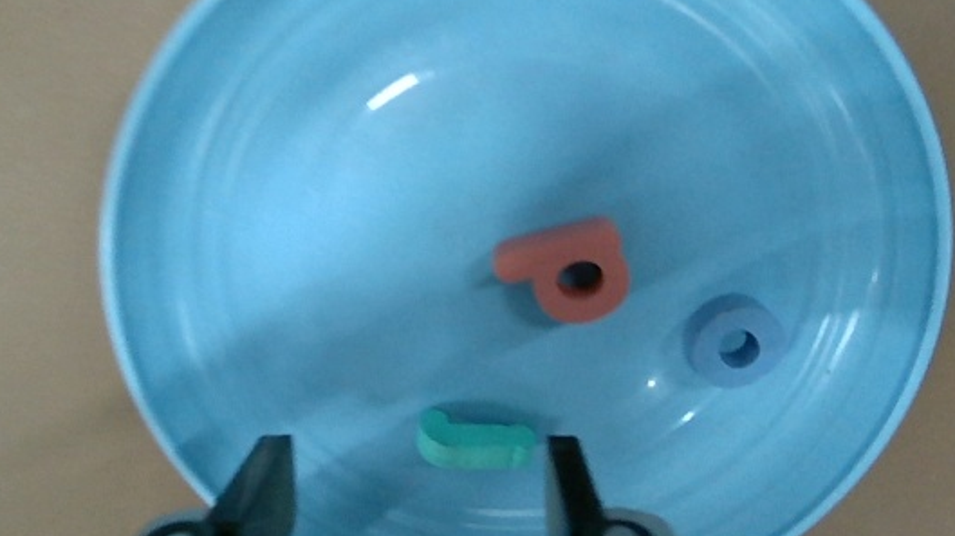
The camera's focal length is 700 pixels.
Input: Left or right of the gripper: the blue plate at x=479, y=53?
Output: From what I can see, right.
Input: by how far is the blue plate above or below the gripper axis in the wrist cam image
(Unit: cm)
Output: Estimate: 9.8cm up.
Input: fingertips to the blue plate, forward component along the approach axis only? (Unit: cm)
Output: Still 1.0cm.
